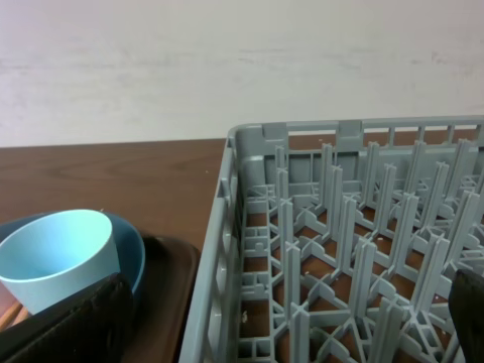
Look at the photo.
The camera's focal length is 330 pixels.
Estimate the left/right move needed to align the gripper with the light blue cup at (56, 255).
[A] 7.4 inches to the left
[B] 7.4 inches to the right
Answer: A
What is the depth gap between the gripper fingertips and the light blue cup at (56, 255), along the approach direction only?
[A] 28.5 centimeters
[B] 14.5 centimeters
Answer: B
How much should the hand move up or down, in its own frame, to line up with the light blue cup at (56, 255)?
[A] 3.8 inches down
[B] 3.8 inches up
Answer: A
